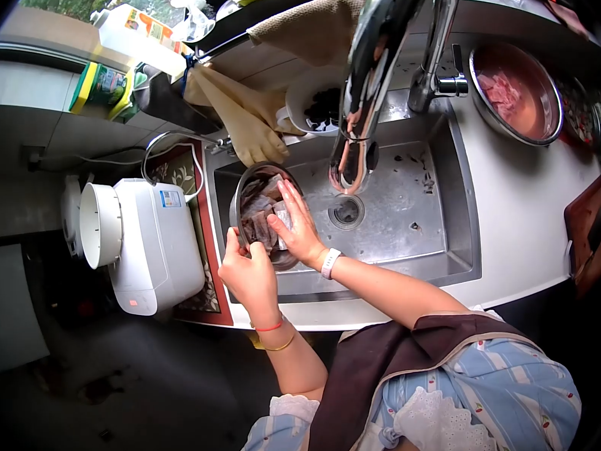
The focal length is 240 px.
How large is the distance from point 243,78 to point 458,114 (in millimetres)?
482

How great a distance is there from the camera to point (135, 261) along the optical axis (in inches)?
17.20

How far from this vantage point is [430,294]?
273mm

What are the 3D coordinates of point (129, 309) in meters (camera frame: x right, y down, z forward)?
(-0.465, 0.230, 0.484)

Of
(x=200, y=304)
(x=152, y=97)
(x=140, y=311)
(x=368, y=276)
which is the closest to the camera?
(x=368, y=276)

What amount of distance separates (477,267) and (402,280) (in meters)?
0.267

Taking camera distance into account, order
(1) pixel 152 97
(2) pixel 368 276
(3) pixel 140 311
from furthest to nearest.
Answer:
1. (3) pixel 140 311
2. (1) pixel 152 97
3. (2) pixel 368 276

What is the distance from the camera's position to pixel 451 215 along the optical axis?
58.2 centimetres

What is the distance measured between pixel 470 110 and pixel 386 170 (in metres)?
0.322

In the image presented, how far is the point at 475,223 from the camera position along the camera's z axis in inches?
15.87

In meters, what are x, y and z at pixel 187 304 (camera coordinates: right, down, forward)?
(-0.372, 0.260, 0.677)

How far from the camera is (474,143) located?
386 millimetres

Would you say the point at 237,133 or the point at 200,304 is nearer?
the point at 237,133

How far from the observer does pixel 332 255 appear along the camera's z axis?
0.384 m

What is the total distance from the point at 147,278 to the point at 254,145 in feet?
1.266

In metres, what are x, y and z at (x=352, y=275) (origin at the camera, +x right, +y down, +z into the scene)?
(0.081, 0.077, 0.352)

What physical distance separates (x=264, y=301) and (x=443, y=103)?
614mm

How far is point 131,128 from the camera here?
46.4 centimetres

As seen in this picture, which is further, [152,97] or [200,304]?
[200,304]

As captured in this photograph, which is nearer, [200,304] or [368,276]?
[368,276]

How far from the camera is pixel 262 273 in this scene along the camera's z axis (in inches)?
11.97

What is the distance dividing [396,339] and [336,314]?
0.239m

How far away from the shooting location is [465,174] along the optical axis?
402 mm
